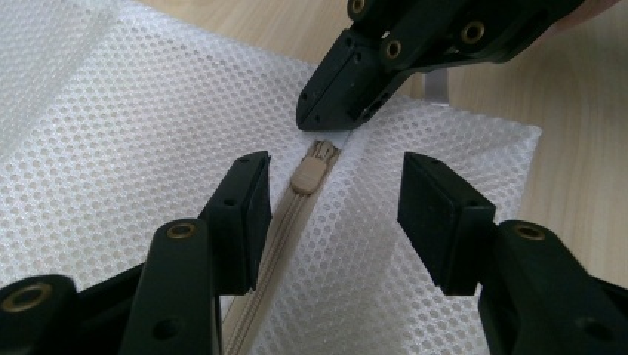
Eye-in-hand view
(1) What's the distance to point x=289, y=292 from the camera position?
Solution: 0.12 meters.
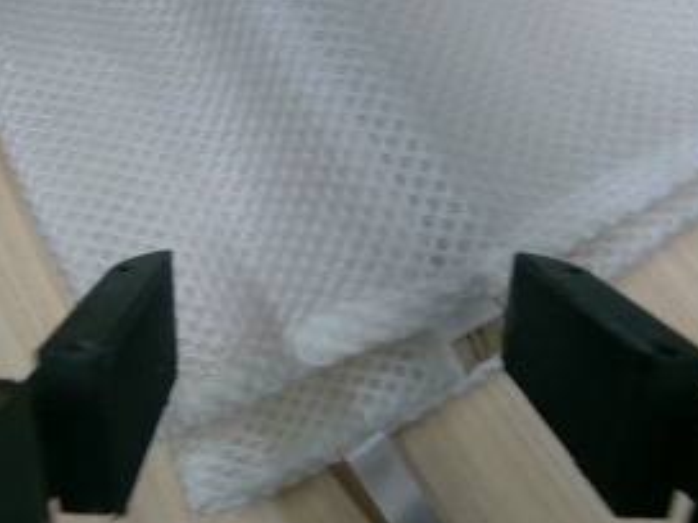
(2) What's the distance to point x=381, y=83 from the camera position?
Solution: 0.15 meters.
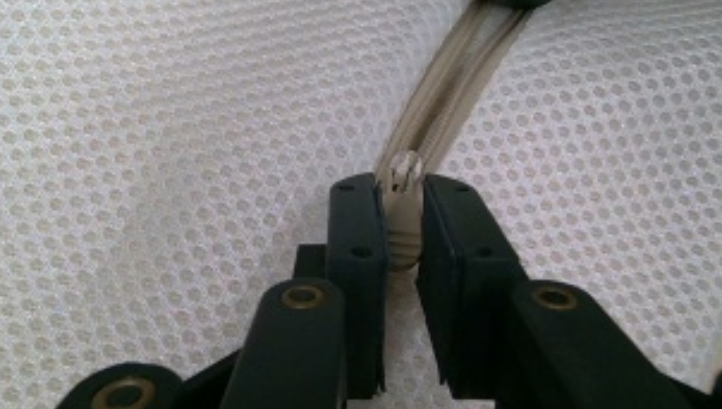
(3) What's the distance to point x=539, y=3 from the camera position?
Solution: 0.14 meters.
